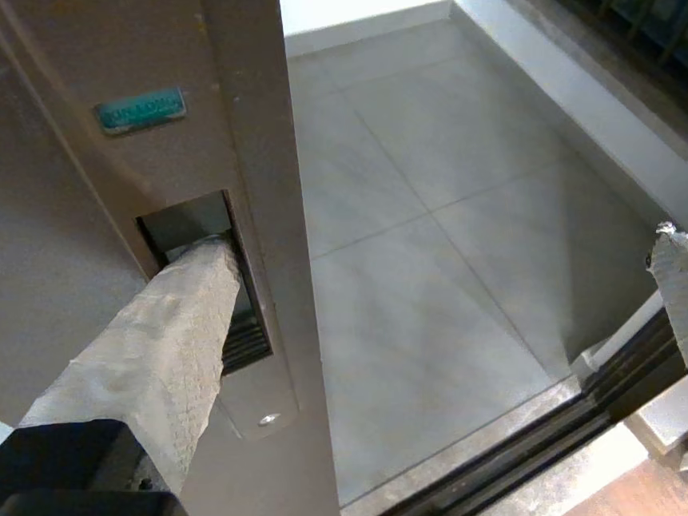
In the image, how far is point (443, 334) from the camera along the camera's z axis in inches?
53.73

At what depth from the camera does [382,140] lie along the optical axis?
5.660 ft

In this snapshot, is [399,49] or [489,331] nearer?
[489,331]

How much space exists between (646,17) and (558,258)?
2.581 ft

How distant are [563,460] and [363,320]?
0.595 meters

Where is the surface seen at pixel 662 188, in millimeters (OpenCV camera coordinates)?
(976, -216, 1499)

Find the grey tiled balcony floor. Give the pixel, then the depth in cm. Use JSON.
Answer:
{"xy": [443, 244], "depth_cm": 151.0}

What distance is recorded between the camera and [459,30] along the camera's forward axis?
80.53 inches

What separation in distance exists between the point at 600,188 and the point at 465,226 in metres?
0.510

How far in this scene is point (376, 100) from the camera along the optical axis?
5.990 ft

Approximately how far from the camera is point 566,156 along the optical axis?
5.634ft

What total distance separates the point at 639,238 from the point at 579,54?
625 millimetres

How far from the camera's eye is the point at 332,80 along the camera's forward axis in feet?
6.140

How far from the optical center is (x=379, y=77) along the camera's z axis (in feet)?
6.190

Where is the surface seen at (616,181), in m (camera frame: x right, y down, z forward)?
(0.906, -0.255, 1.648)

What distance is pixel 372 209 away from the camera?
156.8cm

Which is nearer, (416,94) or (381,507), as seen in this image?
(381,507)
